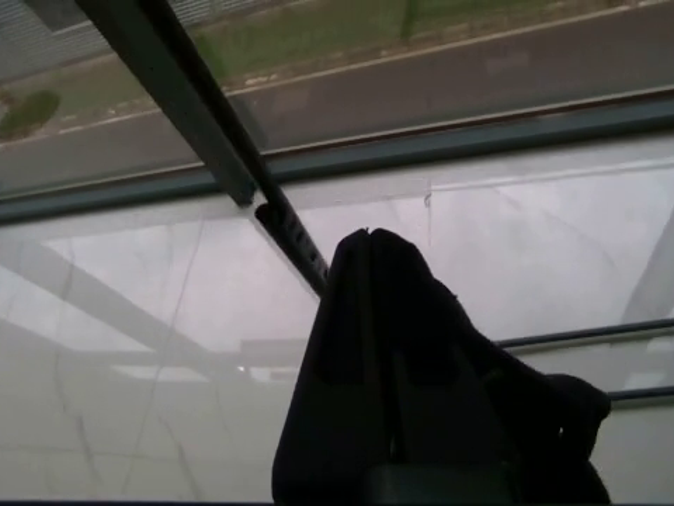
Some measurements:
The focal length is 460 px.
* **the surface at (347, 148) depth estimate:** 1.502 m
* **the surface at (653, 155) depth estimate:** 1.231 m
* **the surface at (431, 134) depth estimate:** 1.428 m
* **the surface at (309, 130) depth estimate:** 1.493 m
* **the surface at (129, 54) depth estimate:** 1.100 m
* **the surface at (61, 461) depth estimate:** 1.309 m
